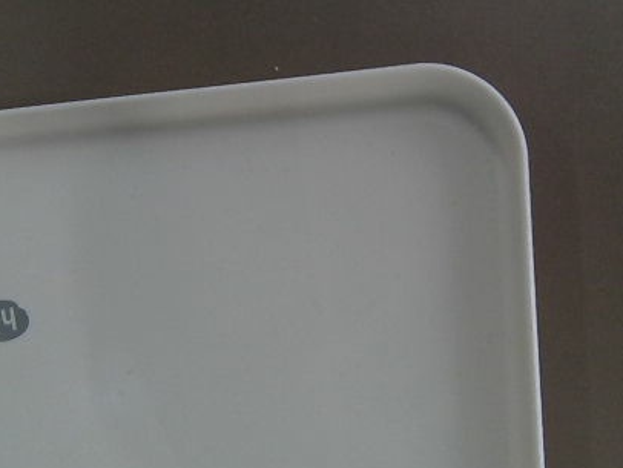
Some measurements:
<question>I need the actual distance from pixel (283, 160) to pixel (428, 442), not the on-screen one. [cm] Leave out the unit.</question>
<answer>11.4</answer>
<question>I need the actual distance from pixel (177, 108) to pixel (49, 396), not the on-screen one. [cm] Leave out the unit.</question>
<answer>12.2</answer>
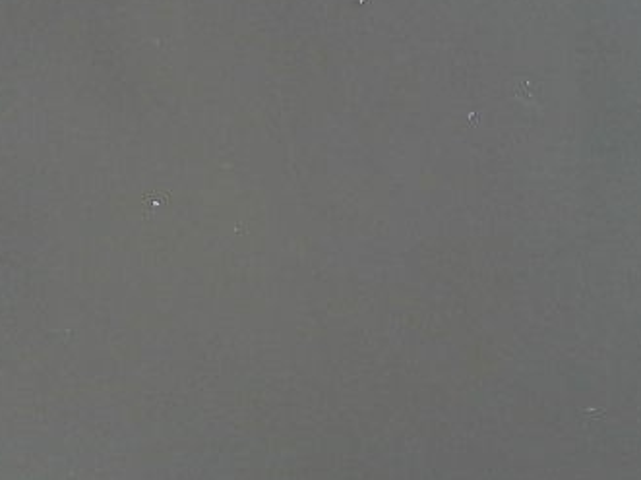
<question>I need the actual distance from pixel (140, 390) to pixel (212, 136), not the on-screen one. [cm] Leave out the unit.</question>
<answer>9.5</answer>
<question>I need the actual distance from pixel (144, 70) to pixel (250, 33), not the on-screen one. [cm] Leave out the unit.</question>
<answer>4.1</answer>
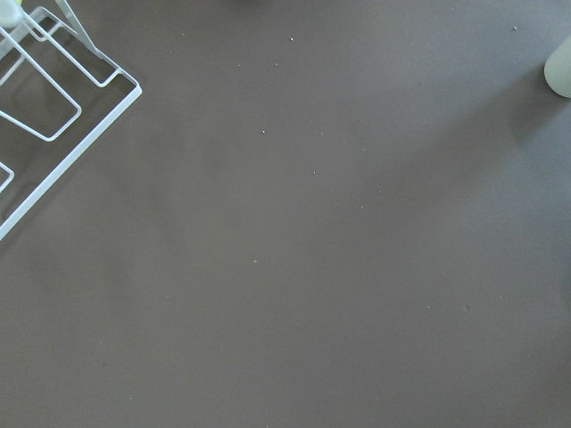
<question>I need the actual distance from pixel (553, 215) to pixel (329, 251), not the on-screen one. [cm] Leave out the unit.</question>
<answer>25.8</answer>
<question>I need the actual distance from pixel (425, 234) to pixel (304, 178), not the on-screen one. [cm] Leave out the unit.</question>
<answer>14.1</answer>
